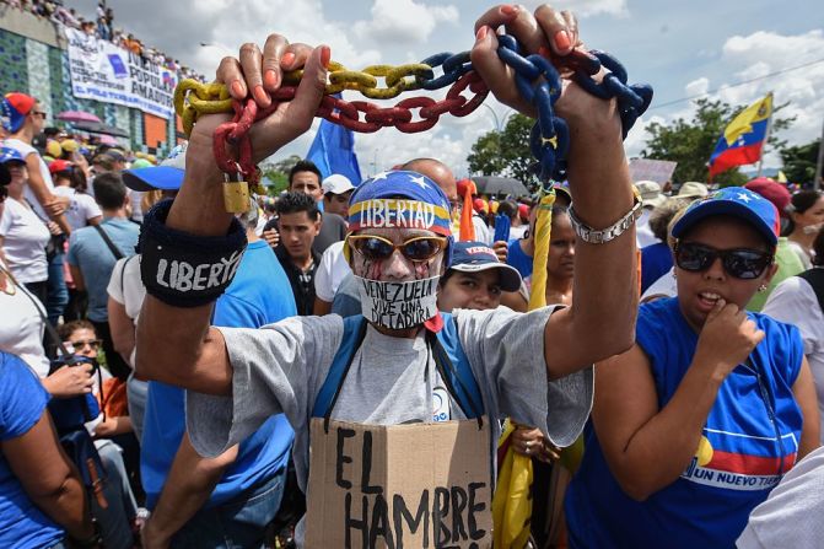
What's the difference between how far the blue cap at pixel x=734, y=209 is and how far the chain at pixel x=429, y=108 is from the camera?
Approx. 0.340 m
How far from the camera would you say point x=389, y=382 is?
Approx. 0.980 m
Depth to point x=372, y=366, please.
Approx. 0.998 m
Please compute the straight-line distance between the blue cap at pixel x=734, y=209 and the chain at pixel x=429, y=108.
Approx. 0.672 m
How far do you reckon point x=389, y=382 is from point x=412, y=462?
Approx. 0.133 m
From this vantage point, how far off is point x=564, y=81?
Approx. 0.732 m
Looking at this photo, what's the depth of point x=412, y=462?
Approx. 0.907 m
